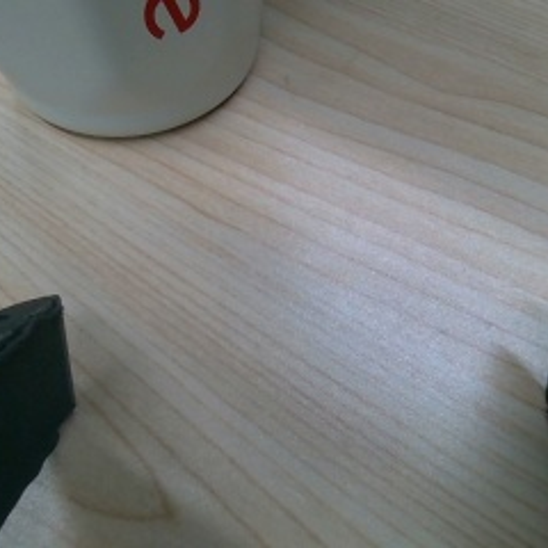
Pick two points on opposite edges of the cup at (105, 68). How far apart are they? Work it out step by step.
Actual span ≈ 5.6 cm
Edge pixels: (1, 68), (247, 68)
Span in pixels = 247 - 1 = 246 px
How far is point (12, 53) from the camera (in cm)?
10.0
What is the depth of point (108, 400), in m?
0.095
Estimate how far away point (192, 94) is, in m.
0.116
